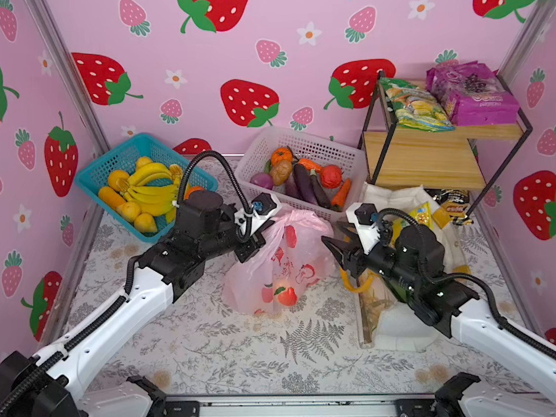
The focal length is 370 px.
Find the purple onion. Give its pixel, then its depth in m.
(264, 179), 1.116 m
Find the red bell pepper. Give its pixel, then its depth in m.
(331, 176), 1.092 m
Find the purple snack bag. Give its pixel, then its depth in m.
(471, 93), 0.801 m
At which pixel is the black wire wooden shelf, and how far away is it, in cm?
(470, 156), 101.4 cm
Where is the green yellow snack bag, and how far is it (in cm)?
(418, 108), 80.2 cm
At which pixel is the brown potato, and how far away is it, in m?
(281, 170), 1.115 m
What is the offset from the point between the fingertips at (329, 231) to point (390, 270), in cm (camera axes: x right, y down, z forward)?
9.5, 6.1, -10.1
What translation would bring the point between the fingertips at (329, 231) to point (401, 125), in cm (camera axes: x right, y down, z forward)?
15.5, -22.4, 0.9
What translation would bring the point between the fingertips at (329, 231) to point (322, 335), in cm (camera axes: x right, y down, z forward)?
0.0, 25.7, 9.7
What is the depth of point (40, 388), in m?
0.404
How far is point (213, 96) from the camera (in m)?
1.111
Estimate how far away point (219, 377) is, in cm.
81.3
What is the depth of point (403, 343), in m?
0.845
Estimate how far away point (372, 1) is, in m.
0.894
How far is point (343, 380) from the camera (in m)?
0.808
